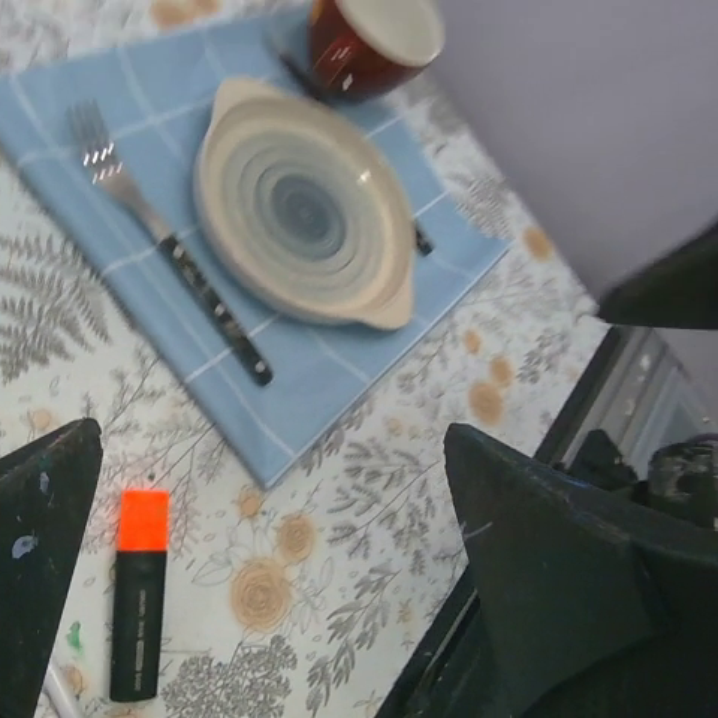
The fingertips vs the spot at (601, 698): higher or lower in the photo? Higher.
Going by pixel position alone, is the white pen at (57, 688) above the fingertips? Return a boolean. False.
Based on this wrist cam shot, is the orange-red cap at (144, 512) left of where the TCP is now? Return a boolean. True
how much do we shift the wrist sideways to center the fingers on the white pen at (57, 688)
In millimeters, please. Left: 106 millimeters.
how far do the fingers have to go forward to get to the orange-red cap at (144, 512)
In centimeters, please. Approx. 6.0 centimeters.
